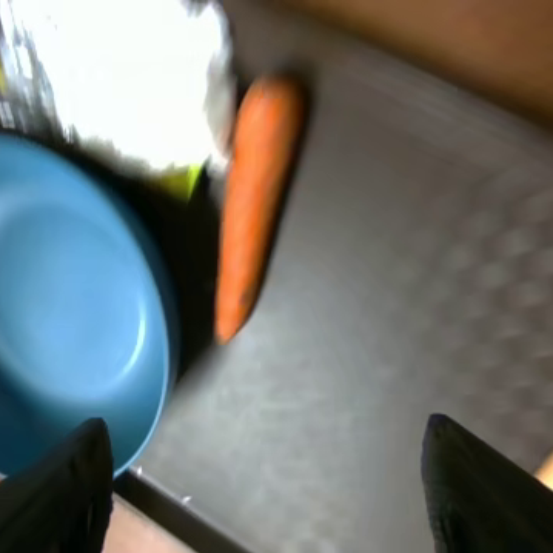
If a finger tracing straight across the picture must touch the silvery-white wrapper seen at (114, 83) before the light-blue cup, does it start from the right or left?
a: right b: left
a
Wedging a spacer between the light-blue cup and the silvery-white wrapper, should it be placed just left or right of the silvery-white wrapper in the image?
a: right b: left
b
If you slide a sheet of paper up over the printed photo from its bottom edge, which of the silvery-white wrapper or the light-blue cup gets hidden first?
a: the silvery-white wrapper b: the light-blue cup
b
